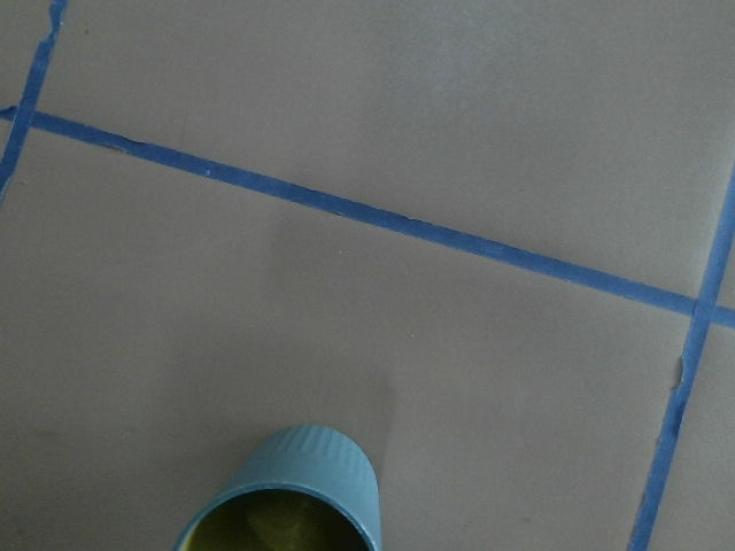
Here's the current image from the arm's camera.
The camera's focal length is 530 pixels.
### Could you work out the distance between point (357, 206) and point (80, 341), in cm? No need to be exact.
roughly 17 centimeters

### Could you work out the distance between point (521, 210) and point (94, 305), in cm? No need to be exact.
roughly 25 centimeters

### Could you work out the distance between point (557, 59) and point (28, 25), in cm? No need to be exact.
roughly 30 centimeters

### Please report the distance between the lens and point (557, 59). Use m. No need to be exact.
roughly 0.30 meters

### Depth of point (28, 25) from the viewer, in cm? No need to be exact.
roughly 31 centimeters

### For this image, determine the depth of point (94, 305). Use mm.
roughly 301 millimeters

